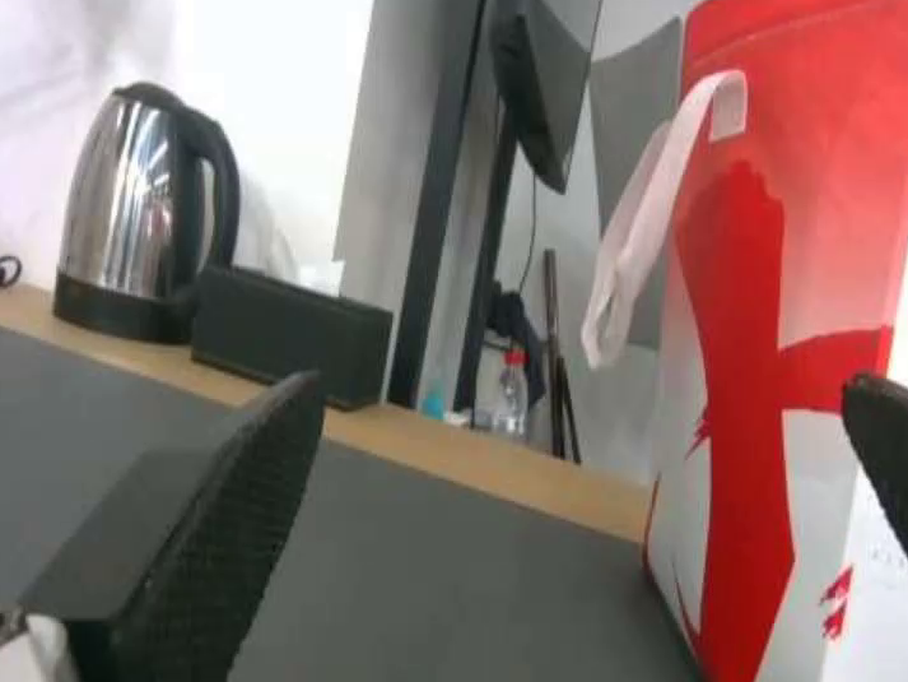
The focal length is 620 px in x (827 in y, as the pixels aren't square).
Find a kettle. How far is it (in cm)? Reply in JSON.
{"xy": [136, 244], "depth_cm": 77.1}
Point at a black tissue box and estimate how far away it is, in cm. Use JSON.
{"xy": [264, 329], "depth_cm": 76.5}
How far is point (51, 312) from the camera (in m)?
0.780
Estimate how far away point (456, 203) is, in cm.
118.9
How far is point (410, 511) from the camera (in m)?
0.523
